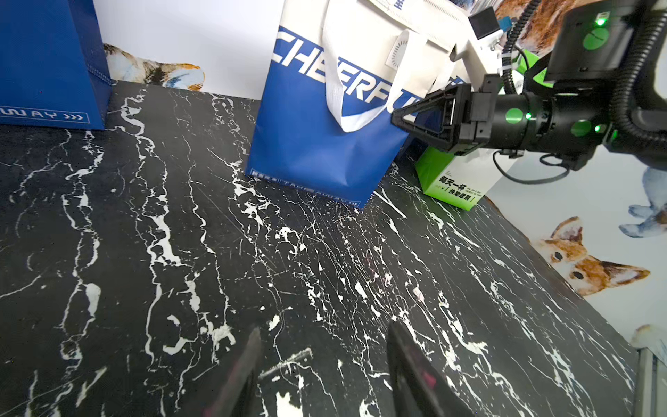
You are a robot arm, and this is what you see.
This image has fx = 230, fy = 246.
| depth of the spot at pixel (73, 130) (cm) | 27.4 |
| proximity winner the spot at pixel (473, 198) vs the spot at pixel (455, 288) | spot at pixel (455, 288) |
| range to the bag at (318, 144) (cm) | 31.5 |
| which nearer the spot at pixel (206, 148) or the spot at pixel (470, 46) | spot at pixel (470, 46) |
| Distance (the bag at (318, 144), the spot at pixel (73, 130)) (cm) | 29.1 |
